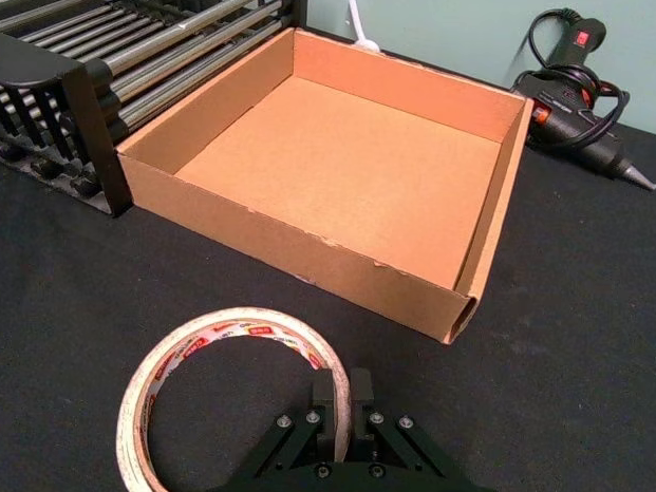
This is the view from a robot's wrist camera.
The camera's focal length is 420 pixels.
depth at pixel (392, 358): 196 millimetres
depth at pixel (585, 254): 252 millimetres
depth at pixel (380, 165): 292 millimetres
